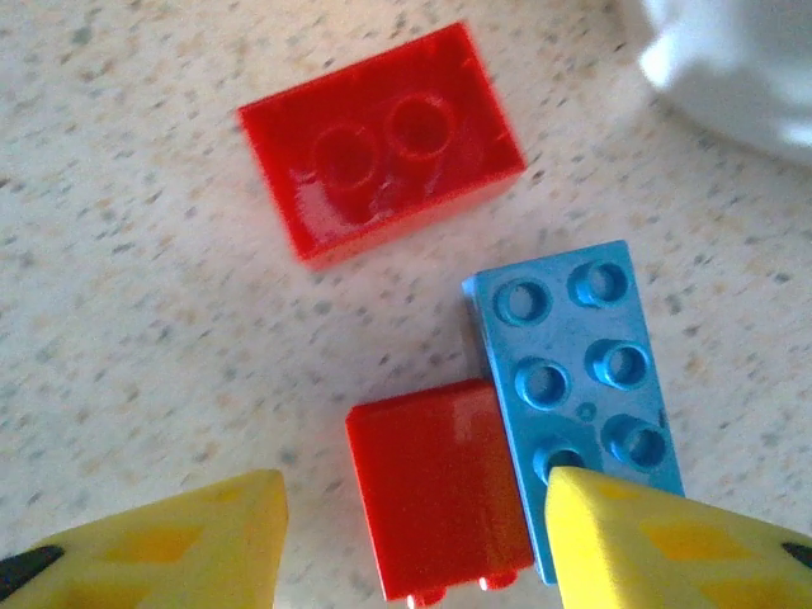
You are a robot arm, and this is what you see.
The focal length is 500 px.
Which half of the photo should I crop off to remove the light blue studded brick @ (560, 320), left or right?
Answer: right
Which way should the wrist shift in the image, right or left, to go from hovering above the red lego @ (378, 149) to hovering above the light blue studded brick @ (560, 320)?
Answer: right
